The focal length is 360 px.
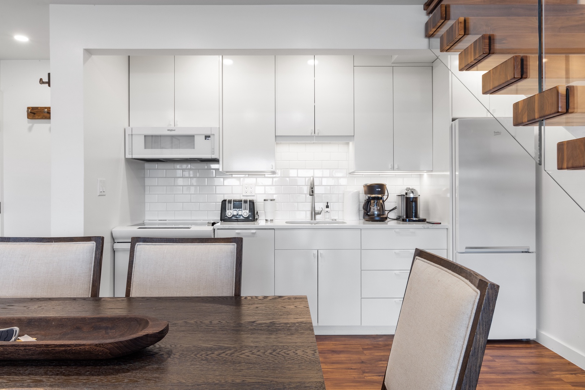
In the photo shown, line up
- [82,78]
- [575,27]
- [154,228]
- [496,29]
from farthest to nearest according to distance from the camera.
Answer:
[154,228]
[82,78]
[496,29]
[575,27]

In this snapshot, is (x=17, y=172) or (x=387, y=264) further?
(x=17, y=172)

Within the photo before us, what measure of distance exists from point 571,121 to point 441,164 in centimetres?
155

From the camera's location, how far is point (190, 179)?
342cm

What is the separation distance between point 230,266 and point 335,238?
145 cm

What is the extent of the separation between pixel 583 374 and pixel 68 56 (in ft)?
12.9

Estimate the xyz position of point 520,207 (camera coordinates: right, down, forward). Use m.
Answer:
(1.73, 0.10, 2.69)

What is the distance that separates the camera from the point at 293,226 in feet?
9.33

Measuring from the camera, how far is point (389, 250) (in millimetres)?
2850

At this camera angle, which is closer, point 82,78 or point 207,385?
point 207,385

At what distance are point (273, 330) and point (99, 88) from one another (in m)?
2.34

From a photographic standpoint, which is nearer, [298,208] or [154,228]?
[154,228]

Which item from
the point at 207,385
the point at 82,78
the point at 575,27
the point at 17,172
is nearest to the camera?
the point at 207,385

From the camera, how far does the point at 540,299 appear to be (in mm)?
2746

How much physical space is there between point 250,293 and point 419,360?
2135 millimetres

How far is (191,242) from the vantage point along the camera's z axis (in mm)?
1585

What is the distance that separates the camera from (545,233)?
8.87ft

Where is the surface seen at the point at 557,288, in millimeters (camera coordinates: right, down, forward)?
(1923, 679, 2574)

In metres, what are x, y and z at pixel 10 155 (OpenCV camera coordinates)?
(-2.67, -0.37, 3.36)

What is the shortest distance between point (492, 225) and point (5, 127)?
14.3 ft

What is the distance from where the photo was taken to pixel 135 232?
2.72 metres

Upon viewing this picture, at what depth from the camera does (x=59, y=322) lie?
102 cm

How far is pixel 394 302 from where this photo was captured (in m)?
2.84
